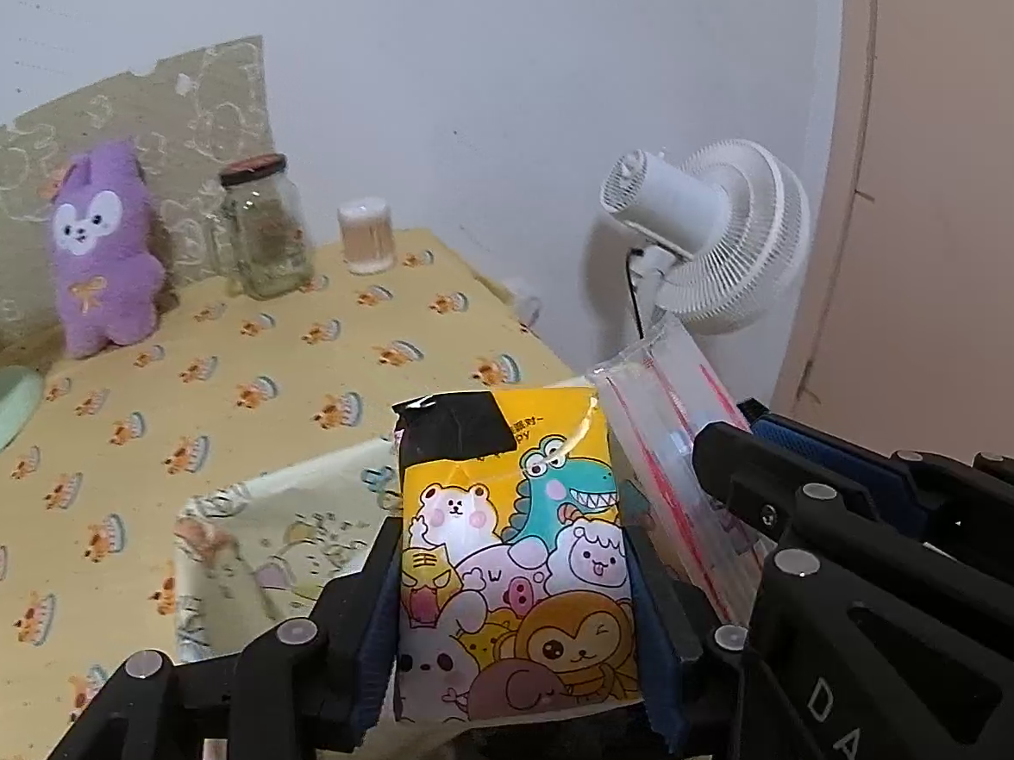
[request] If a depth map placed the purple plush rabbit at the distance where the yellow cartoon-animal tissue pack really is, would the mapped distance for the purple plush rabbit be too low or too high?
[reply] Too low.
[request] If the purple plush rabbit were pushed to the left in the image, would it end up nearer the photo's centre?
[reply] No.
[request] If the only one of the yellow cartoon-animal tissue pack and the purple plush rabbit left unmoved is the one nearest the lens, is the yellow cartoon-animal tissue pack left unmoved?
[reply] Yes.
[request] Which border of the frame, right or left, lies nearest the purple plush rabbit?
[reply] Left.
